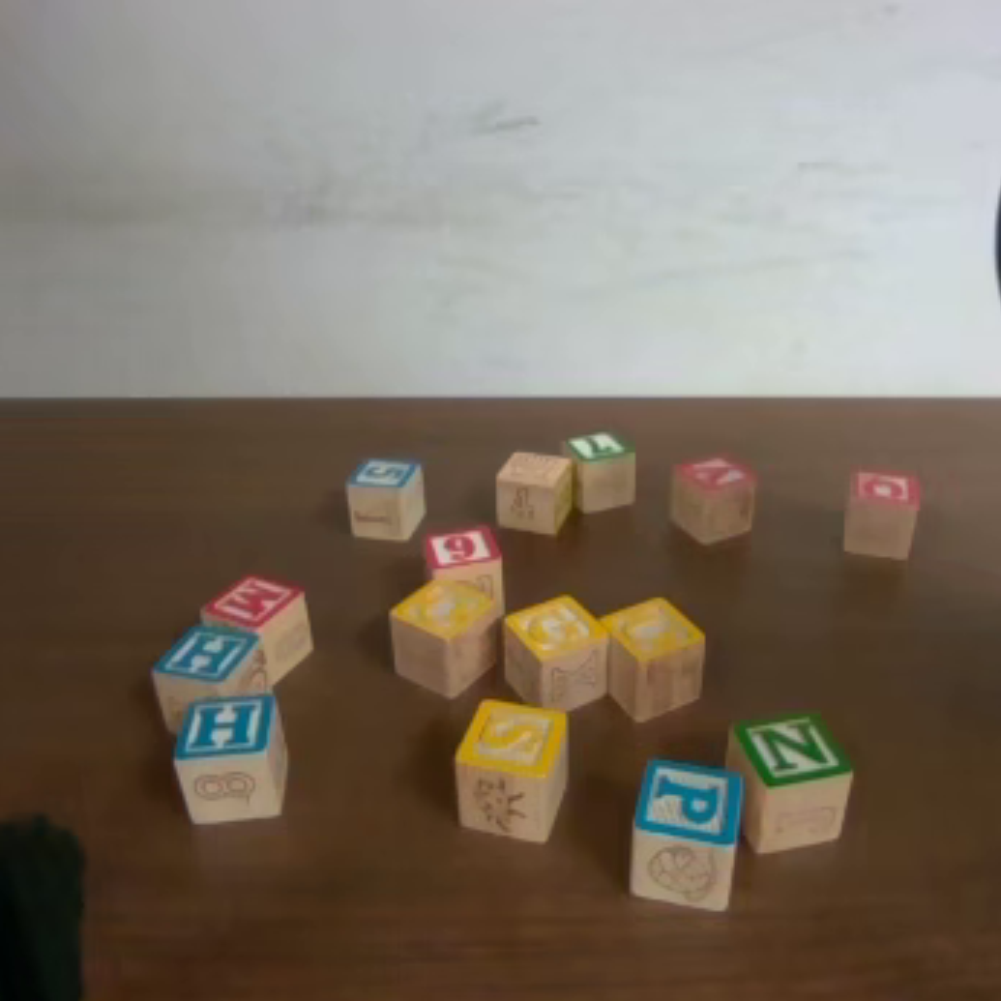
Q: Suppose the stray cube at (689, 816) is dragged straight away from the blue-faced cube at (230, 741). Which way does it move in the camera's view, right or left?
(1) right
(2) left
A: 1
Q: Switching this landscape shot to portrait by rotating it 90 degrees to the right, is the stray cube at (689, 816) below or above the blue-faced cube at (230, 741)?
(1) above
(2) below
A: 2
